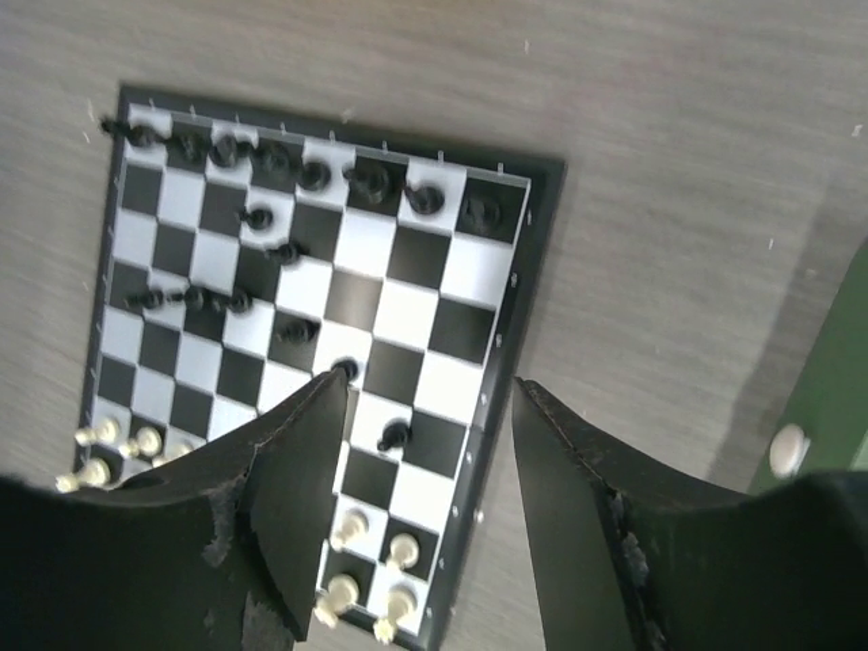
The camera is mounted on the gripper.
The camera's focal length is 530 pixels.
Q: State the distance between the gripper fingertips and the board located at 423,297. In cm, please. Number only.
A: 13.2
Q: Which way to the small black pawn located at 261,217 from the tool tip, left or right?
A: left
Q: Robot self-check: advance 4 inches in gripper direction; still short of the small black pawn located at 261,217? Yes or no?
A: Yes.
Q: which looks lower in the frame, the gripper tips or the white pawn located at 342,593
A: The white pawn located at 342,593.
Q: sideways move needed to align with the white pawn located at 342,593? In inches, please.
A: left 2.0
